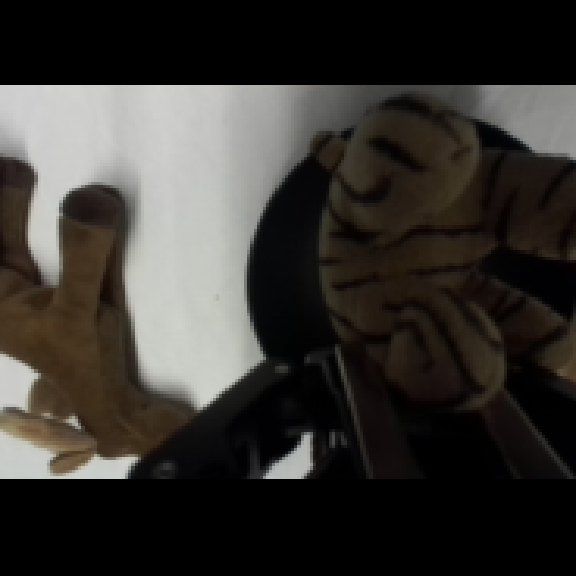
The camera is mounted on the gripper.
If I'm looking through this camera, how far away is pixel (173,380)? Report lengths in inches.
Pixel (173,380) has a depth from the camera of 11.2 inches.
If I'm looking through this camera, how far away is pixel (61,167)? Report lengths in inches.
Pixel (61,167) has a depth from the camera of 9.9 inches.
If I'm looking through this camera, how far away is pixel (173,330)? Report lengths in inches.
Pixel (173,330) has a depth from the camera of 10.9 inches.
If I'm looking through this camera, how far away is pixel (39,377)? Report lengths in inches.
Pixel (39,377) has a depth from the camera of 10.7 inches.
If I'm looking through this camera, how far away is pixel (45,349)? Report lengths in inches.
Pixel (45,349) has a depth from the camera of 9.1 inches.
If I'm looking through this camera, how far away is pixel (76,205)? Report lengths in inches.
Pixel (76,205) has a depth from the camera of 8.5 inches.
